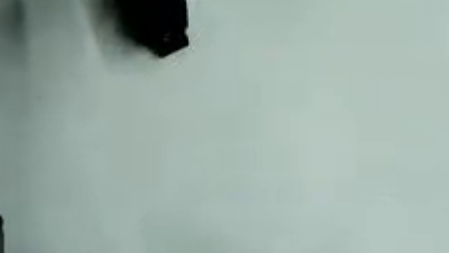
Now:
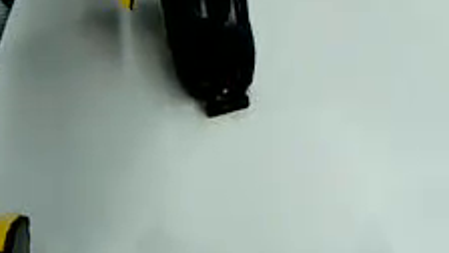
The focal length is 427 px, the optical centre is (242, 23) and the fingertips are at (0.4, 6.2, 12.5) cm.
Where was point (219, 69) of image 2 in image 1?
[161, 19]
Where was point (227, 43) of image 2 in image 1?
out of view
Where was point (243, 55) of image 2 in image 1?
[178, 6]
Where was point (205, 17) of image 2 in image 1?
out of view
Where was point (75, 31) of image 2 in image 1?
[37, 20]
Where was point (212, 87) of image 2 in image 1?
[157, 33]
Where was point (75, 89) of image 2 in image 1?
[46, 61]
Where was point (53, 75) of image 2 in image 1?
[26, 57]
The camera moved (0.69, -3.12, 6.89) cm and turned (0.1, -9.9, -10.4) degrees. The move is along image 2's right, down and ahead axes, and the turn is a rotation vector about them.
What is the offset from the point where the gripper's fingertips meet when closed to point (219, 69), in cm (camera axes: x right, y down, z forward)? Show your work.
Match in image 1: (161, 19)
Lens distortion: small
With the camera's turn undone = (161, 19) rotated by (-0.1, 9.9, 10.4) degrees = (237, 12)
Shift in y = 12 - 69 = -57 px
Pixels from centre = 12 - 23 = -11 px
Depth = (focal length · move down - pixels from centre · move ahead) / shift = (427 · (-3.12) - (-11) · 6.89) / (-57) = (-1332.24 - (-75.79)) / (-57) = -1256.45 / (-57) = 22.0 cm
Right of the camera = (x - centre x) · depth / focal length = (219 - 242) · 22.0 / 427 = -1.2 cm
Down from the camera = (y - centre y) · depth / focal length = (69 - 23) · 22.0 / 427 = 2.4 cm
Offset = (right, down, depth) - fingertips = (-1.2, 2.4, 22.0) - (0.4, 6.2, 12.5) = (-1.6, -3.8, 9.5) cm
Is that point where the fingertips would close? no
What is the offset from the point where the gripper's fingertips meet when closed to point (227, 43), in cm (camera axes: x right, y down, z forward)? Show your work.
Match in image 1: out of view, so can't triangulate
Depth ≈ 21.0 cm
Right of the camera = (x - centre x) · depth / focal length = (227 - 242) · 21.0 / 427 = -0.7 cm
Down from the camera = (y - centre y) · depth / focal length = (43 - 23) · 21.0 / 427 = 1.0 cm
Offset = (right, down, depth) - fingertips = (-0.7, 1.0, 21.0) - (0.4, 6.2, 12.5) = (-1.1, -5.2, 8.5) cm
Is that point where the fingertips would close? no
